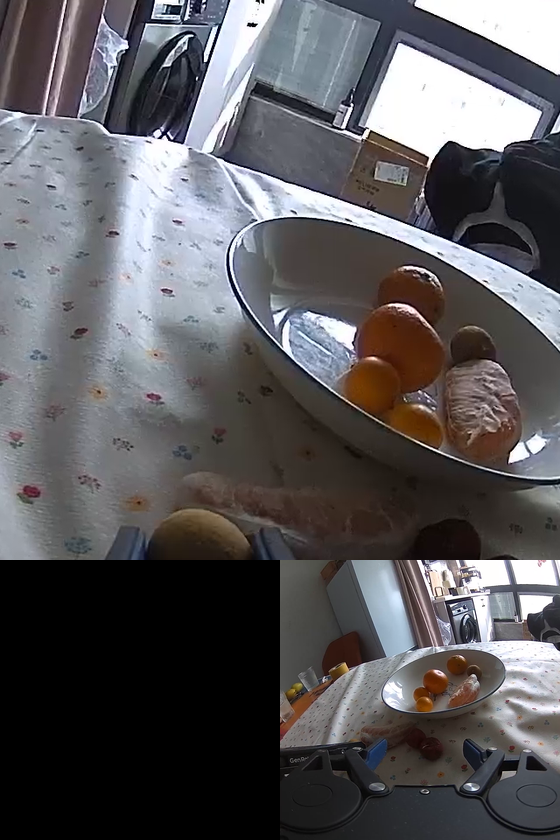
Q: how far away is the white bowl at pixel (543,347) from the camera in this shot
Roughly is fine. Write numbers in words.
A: Three hundred fifty-eight millimetres.
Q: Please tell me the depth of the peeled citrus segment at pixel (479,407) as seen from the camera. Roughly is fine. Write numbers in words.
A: Two hundred ninety-seven millimetres.
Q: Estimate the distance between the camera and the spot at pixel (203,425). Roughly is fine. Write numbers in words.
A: Two hundred forty-three millimetres.
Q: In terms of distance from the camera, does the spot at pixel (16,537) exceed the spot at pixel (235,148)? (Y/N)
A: N.
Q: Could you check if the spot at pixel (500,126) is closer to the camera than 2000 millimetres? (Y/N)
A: N.
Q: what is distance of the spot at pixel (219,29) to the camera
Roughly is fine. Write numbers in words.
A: Two thousand ninety-seven millimetres.
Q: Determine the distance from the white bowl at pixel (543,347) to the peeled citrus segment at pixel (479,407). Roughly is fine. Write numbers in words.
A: Eighty-seven millimetres.
